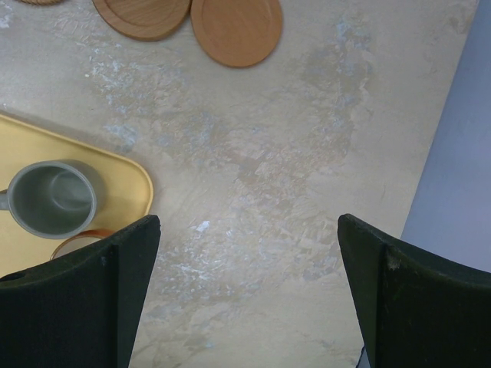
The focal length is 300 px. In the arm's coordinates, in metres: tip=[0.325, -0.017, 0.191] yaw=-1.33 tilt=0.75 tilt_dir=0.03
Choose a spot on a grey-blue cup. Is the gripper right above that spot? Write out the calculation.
Grey-blue cup: at (54, 198)
Going straight down, the gripper lands at: (218, 176)
Gap right in the image ≈ -0.159 m
Gap up in the image ≈ -0.014 m
Image right, in the arm's axes = (cos(yaw), sin(yaw)) = (cos(-1.33), sin(-1.33)) = (0.238, -0.971)
Image up, in the arm's axes = (-sin(yaw), cos(yaw)) = (0.971, 0.238)
Move = gap right × image right + gap up × image up = -0.159 × (0.238, -0.971) + (-0.014) × (0.971, 0.238) = (-0.051, 0.151) m
Goal = tip + move = (0.325, -0.017) + (-0.051, 0.151) = (0.274, 0.134) m
Distance to move = √((-0.051)² + 0.151²) = 0.159 m
Lined up (within 0.02 m)? 0.159 ≥ 0.02, so no
